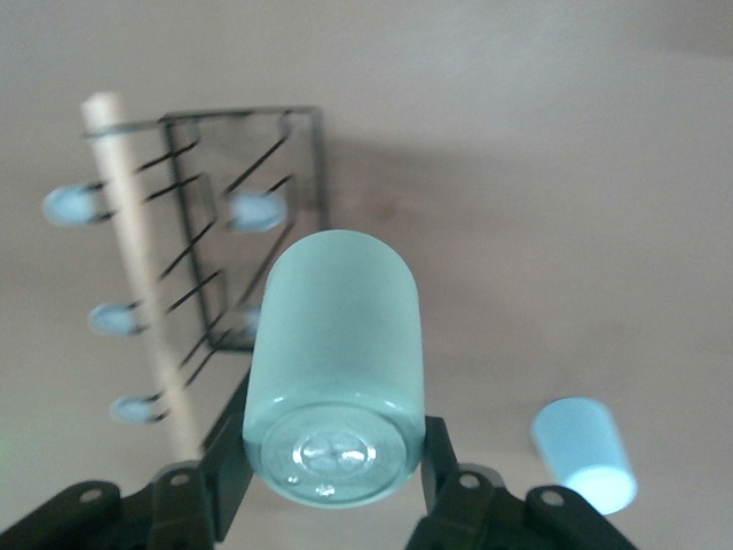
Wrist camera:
At which pixel can you see a light blue cup, and how far away, in centimeters? Return JSON.
Answer: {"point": [584, 454], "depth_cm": 38}
Can you tell me whether the green cup or point <212, 356> is closer to the camera? Return JSON.
Answer: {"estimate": "green cup"}
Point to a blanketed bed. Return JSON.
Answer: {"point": null}
